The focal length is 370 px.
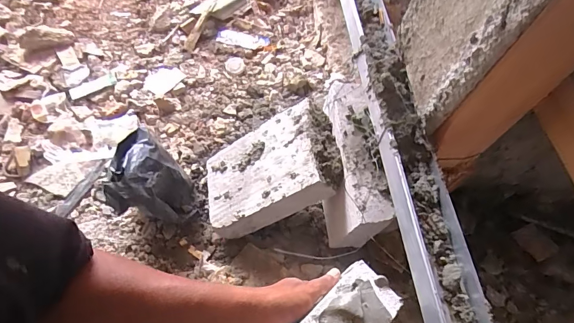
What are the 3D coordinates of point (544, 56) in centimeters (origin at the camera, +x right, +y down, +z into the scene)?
(28.5, -11.5, 42.5)

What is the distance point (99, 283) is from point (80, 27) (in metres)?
0.951

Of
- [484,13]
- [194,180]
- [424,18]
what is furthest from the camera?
[194,180]

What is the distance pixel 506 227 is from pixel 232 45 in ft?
2.937

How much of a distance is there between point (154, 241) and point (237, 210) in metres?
0.207

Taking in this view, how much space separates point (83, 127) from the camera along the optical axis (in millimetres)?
919

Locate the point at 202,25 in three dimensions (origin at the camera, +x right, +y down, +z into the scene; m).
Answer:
(-0.259, -0.412, 1.135)

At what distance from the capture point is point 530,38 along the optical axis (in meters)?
0.405

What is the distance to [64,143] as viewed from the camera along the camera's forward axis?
0.890 metres

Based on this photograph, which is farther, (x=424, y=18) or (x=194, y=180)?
(x=194, y=180)

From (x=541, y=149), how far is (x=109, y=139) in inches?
37.63

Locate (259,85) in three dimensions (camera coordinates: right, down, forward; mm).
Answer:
(-80, -219, 1076)

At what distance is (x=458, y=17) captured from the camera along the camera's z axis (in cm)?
49.0

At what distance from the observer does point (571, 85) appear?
1.541ft

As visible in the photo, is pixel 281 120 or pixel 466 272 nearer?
pixel 466 272

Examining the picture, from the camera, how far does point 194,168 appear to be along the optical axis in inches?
35.95

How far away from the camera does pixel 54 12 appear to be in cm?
104.7

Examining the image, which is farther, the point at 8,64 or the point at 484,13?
the point at 8,64

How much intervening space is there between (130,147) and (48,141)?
1.023ft

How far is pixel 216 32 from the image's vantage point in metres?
1.150

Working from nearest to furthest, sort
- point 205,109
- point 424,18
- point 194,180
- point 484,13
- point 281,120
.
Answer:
1. point 484,13
2. point 424,18
3. point 281,120
4. point 194,180
5. point 205,109

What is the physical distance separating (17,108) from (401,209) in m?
0.943

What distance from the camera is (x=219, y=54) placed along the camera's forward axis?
112.7 centimetres
